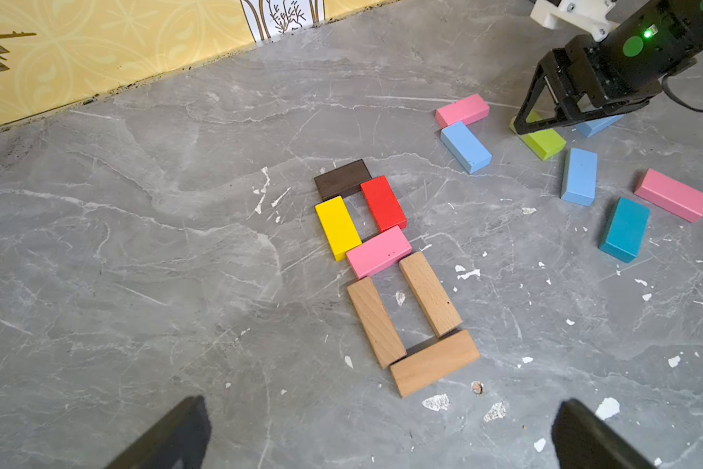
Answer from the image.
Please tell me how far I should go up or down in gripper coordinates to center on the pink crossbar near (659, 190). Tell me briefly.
You'd move 5.7 cm down.
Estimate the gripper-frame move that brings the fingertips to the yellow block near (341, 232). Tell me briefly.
Go 3.3 cm left, 9.0 cm down and 25.4 cm forward.
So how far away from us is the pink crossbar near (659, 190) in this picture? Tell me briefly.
Estimated at 36.9 cm.
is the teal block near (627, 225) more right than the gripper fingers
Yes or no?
Yes
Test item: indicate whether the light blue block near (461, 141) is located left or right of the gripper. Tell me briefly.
Looks like right.
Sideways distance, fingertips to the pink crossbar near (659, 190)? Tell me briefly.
About 29.6 cm right, I think.
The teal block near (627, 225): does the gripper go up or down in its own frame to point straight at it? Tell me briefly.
The gripper should go down.
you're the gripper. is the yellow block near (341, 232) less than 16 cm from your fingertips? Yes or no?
No
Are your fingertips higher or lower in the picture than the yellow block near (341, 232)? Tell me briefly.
In the picture, the fingertips appear lower than the yellow block near (341, 232).
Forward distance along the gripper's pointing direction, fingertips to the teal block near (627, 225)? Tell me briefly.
The teal block near (627, 225) is 24.7 cm ahead.
